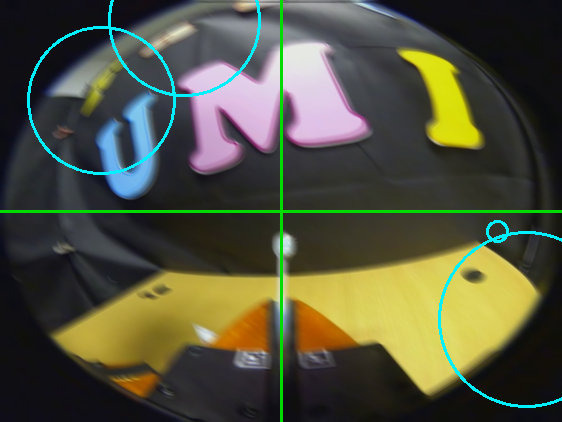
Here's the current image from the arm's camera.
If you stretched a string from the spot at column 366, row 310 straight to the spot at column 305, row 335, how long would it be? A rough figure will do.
26 centimetres

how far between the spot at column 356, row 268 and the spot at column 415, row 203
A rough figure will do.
21 centimetres

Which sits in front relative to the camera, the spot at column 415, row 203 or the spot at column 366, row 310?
The spot at column 366, row 310

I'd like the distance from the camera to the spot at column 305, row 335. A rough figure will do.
8 centimetres

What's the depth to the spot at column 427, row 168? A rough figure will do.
28 centimetres

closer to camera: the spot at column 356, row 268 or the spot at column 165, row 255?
The spot at column 356, row 268

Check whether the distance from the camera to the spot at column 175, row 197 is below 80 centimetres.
Yes

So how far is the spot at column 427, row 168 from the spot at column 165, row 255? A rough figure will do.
77 centimetres

